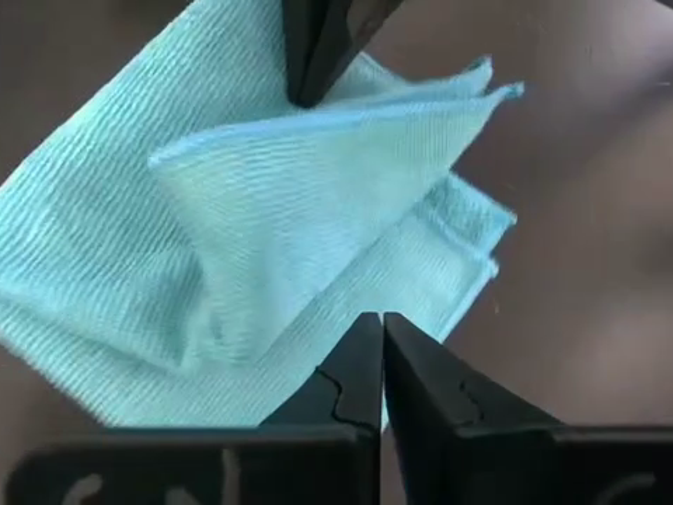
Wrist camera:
1. Please determine how far apart pixel (386, 459) and pixel (595, 321) are.
[a] 121 millimetres [b] 58 millimetres [c] 28 millimetres
[a] 121 millimetres
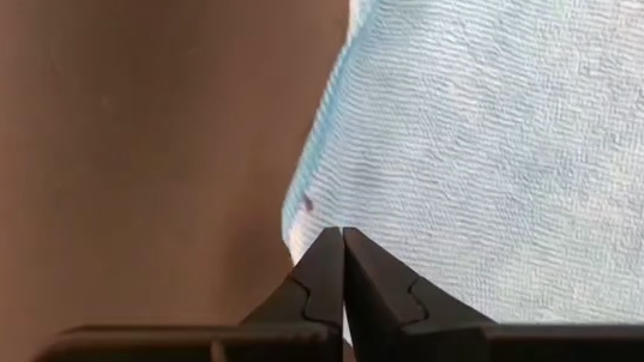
2. Please determine how far apart pixel (335, 158) and pixel (615, 162) are.
[a] 89 millimetres [b] 27 millimetres [c] 49 millimetres
[a] 89 millimetres
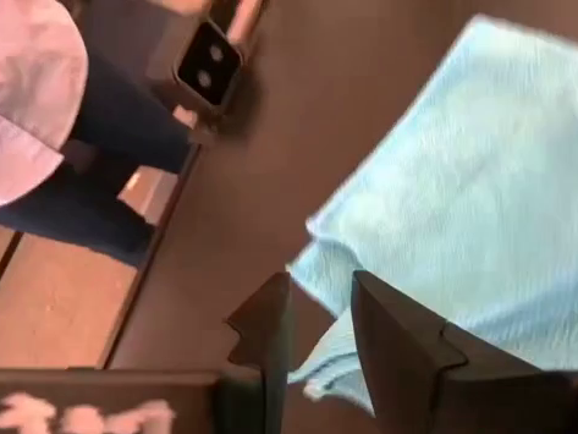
3. Please determine how far apart pixel (473, 349) and pixel (177, 269) are.
[a] 69 millimetres [b] 117 millimetres [c] 195 millimetres [d] 41 millimetres
[c] 195 millimetres
